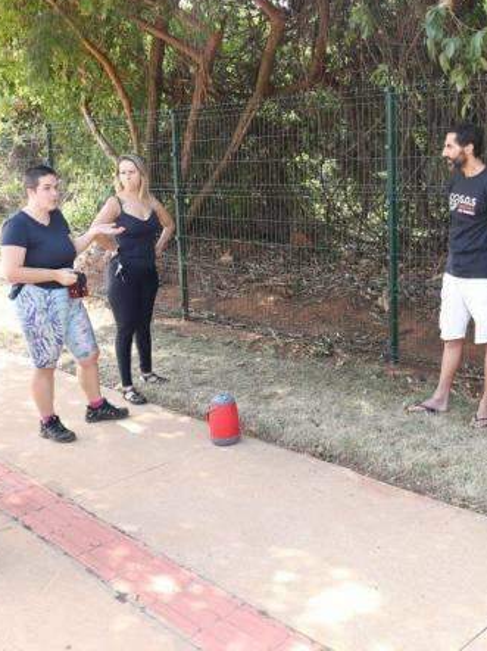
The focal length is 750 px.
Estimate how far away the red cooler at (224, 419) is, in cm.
480.9
